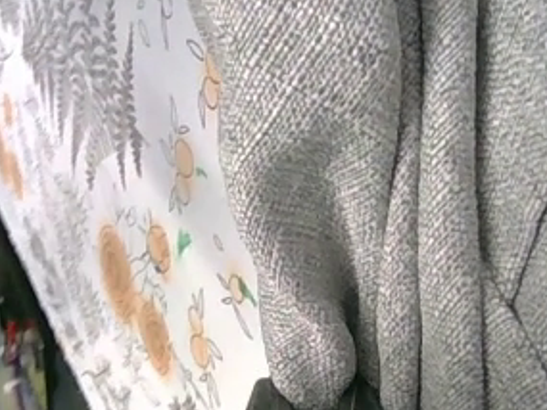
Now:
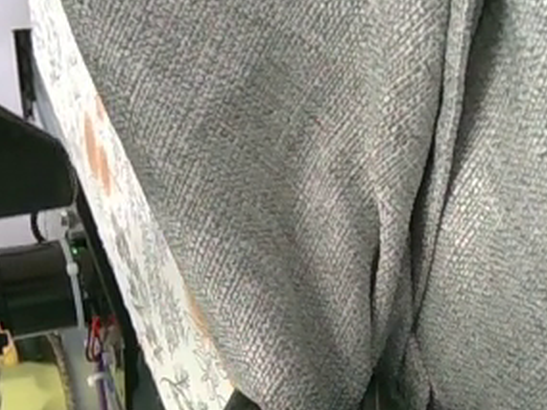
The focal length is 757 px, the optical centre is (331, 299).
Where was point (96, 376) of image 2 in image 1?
[13, 382]
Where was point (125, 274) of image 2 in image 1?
[41, 275]
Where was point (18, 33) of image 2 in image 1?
out of view
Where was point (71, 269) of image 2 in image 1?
out of view
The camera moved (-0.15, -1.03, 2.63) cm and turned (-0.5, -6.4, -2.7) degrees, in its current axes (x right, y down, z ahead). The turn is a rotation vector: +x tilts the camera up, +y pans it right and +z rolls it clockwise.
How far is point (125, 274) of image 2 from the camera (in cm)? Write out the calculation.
In image 1: (41, 275)
Lens distortion: small
With the camera's turn undone = (41, 275) rotated by (0.5, 6.4, 2.7) degrees = (136, 258)
Disparity in y = 258 - 274 = -16 px
Pixels from centre = 258 - 299 = -41 px
Depth = (focal length * move down - pixels from centre * move ahead) / disparity = (757 * (-1.03) - (-41) * 2.63) / (-16) = (-779.71 - (-107.83)) / (-16) = -671.88 / (-16) = 42.0 cm
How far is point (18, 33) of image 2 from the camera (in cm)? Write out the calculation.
In image 1: out of view, so can't triangulate
Estimated depth ≈ 69.7 cm
